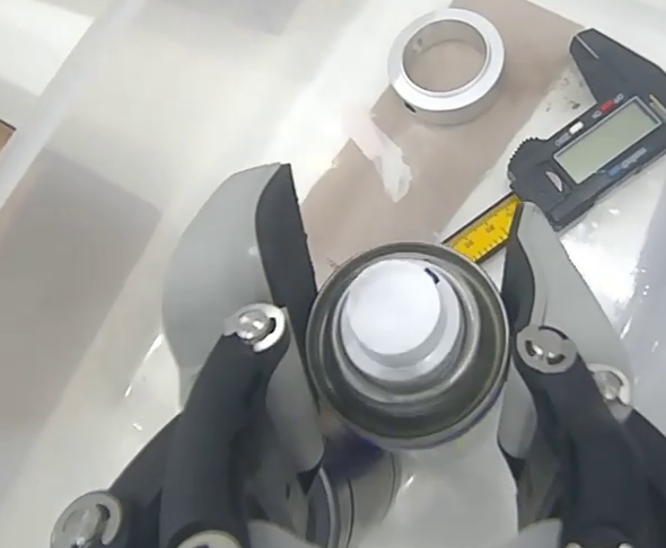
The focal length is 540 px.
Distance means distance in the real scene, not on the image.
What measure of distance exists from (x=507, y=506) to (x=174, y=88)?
194mm

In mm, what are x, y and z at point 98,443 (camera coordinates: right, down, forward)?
(-100, 72, 253)

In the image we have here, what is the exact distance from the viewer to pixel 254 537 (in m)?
0.072

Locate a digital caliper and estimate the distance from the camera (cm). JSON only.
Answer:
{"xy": [620, 139], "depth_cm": 18.7}

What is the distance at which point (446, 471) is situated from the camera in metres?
0.202

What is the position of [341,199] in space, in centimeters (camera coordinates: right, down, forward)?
(0.4, -3.2, 23.5)

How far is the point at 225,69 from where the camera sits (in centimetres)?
22.7

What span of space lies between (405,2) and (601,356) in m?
0.209

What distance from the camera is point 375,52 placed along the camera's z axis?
0.801ft

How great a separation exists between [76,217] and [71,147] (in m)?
0.026

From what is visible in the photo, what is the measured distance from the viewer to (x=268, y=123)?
10.03 inches

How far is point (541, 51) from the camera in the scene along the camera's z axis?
8.56 inches

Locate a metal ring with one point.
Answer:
(447, 67)

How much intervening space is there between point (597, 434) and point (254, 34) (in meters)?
0.214

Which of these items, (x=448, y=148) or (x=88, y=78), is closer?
(x=88, y=78)

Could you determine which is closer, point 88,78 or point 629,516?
point 629,516

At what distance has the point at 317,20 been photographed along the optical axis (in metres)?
0.258

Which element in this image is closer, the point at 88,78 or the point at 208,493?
the point at 208,493

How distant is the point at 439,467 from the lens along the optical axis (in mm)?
203
